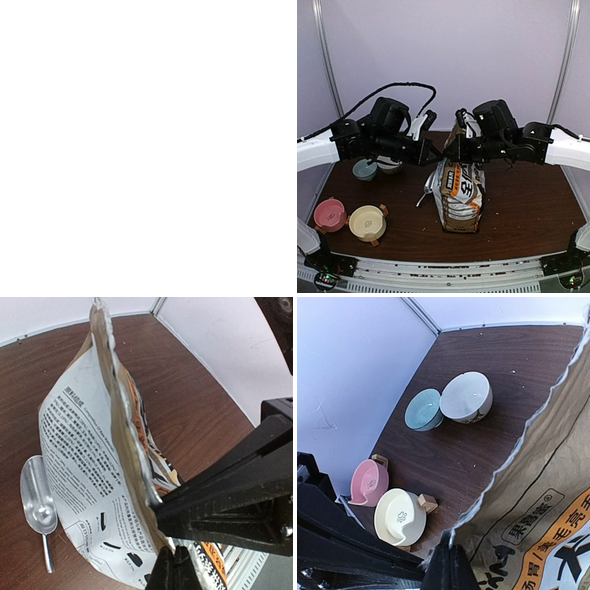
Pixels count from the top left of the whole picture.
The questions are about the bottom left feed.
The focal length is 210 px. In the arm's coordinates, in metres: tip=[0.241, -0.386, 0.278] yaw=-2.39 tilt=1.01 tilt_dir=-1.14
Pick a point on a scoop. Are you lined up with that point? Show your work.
Scoop: at (38, 501)
Going straight down, the gripper lands at: (127, 553)
Offset right in the picture ≈ -0.112 m
Offset up in the picture ≈ 0.057 m
Picture right, in the arm's axes = (cos(yaw), sin(yaw)) = (cos(-2.39), sin(-2.39)) = (-0.731, -0.683)
Picture up, in the arm's axes = (-sin(yaw), cos(yaw)) = (0.683, -0.731)
Move = offset right × picture right + offset up × picture up = -0.112 × (-0.731, -0.683) + 0.057 × (0.683, -0.731) = (0.121, 0.035) m
Target = tip + move = (0.241, -0.386) + (0.121, 0.035) = (0.362, -0.351) m
Length of the move = √(0.121² + 0.035²) = 0.126 m
Lined up (within 0.02 m)? 0.126 ≥ 0.02, so no
